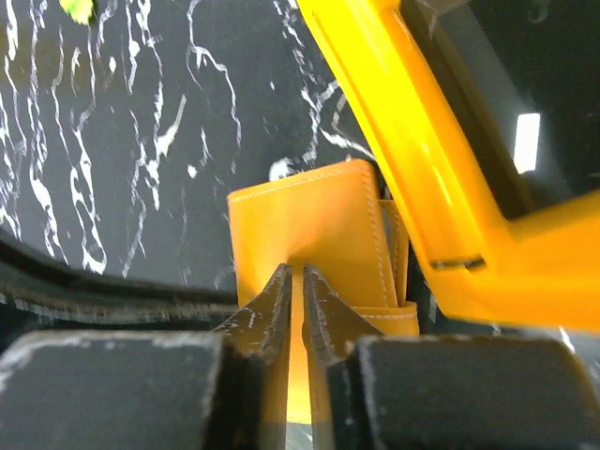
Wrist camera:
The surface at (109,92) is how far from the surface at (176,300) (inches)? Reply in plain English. The actual distance between the surface at (176,300) and the surface at (109,92) is close to 5.7 inches.
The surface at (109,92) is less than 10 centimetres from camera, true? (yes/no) No
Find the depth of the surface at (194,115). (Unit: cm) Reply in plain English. The surface at (194,115) appears at a camera distance of 19.0 centimetres.
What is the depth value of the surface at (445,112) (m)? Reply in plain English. From the viewpoint of this photo, the surface at (445,112) is 0.111 metres away.
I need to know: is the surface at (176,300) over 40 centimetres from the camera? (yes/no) No
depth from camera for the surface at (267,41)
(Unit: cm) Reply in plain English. The camera is separated from the surface at (267,41) by 16.5 centimetres.
